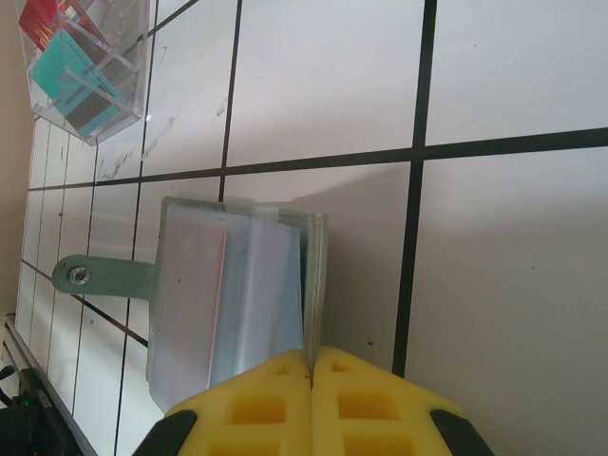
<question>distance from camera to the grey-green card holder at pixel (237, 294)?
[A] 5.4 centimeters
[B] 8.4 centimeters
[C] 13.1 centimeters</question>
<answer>[C] 13.1 centimeters</answer>
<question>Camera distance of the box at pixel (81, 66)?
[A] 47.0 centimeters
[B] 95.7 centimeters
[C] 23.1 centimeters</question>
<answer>[C] 23.1 centimeters</answer>
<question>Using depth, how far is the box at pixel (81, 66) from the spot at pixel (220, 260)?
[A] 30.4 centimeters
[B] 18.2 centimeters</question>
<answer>[B] 18.2 centimeters</answer>
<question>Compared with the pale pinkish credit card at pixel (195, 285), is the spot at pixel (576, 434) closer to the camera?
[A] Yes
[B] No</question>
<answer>[A] Yes</answer>
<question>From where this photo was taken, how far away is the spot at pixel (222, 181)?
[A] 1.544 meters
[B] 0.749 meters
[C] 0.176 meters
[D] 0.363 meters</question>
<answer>[C] 0.176 meters</answer>
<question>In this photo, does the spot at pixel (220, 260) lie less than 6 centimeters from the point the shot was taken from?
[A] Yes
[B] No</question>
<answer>[B] No</answer>
